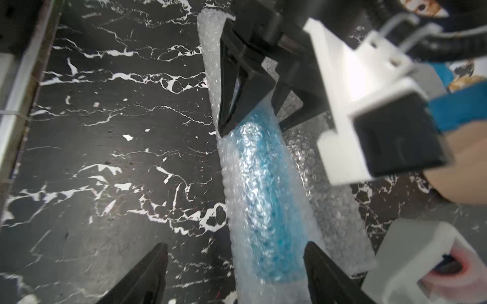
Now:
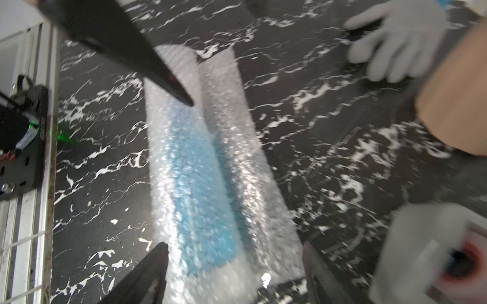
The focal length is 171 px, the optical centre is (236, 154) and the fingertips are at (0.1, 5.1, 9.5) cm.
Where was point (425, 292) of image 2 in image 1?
[417, 280]
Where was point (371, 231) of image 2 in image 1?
[373, 230]
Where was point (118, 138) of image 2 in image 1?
[150, 50]
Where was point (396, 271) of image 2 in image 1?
[391, 263]
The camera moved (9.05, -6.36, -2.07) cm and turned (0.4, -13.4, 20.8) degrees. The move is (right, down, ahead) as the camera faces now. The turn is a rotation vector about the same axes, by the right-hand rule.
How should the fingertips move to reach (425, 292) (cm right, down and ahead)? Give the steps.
Same point in image 1: (417, 280)
Lens distortion: small
With the camera's turn undone = (417, 280) rotated by (-0.4, 13.4, -20.8) degrees = (590, 223)
Disparity in x = 590 − 425 = 165 px
Pixels from centre = 590 − 236 = 354 px
Depth = (focal length × move right − pixels from centre × move ahead) / disparity = (171 × 9.05 − 354 × (-2.07)) / 165 = (1547.55 − (-732.78)) / 165 = 2280.33 / 165 = 13.8 cm
Right of the camera ≈ 15.3 cm
Down from the camera ≈ 10.4 cm
From the fingertips = (right, down, depth) − fingertips = (15.3, 10.4, 13.8) − (0.1, 5.1, 9.5) = (15.2, 5.3, 4.3) cm
Is that point where the fingertips would close? no
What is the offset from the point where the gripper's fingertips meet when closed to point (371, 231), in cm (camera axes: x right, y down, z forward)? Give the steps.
Same point in image 1: (373, 230)
Lens distortion: small
With the camera's turn undone = (373, 230) rotated by (-0.4, 13.4, -20.8) degrees = (483, 176)
Disparity in x = 483 − 371 = 112 px
Pixels from centre = 483 − 236 = 247 px
Depth = (focal length × move right − pixels from centre × move ahead) / disparity = (171 × 9.05 − 247 × (-2.07)) / 112 = (1547.55 − (-511.29)) / 112 = 2058.84 / 112 = 18.4 cm
Right of the camera ≈ 14.6 cm
Down from the camera ≈ 7.7 cm
From the fingertips = (right, down, depth) − fingertips = (14.6, 7.7, 18.4) − (0.1, 5.1, 9.5) = (14.5, 2.6, 8.9) cm
Is that point where the fingertips would close? no
